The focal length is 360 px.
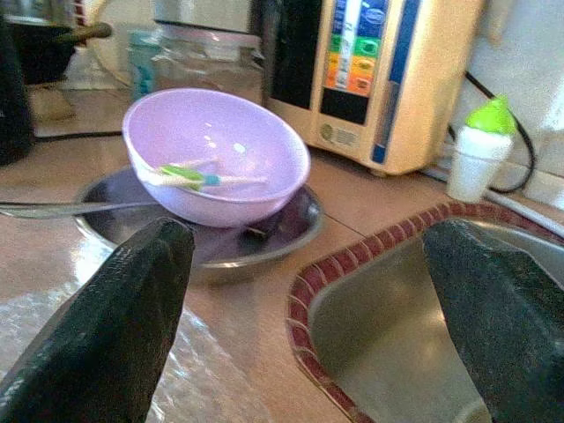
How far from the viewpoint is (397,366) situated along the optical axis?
361mm

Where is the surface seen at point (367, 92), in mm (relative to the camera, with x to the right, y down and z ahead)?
(95, -128, 394)

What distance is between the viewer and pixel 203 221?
10.04 inches

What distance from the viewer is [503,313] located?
68 mm

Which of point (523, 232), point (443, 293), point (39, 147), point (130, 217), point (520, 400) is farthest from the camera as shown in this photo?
point (39, 147)

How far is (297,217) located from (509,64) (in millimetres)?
350

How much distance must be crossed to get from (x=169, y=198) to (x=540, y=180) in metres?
0.441

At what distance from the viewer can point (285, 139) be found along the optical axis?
0.324m

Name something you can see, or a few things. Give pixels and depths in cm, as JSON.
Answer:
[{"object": "utensils", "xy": [198, 179], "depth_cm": 22.6}]

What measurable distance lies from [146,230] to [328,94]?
38.6cm

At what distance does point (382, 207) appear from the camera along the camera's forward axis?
14.66 inches

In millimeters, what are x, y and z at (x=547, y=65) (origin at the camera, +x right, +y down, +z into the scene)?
(307, -162, 406)

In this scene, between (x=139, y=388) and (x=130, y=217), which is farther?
(x=130, y=217)

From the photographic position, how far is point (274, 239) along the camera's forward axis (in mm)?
281

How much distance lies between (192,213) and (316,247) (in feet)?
0.343

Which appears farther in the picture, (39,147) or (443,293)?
(39,147)

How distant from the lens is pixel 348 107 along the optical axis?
0.416 m

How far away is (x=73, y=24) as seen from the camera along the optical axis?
51.8 cm
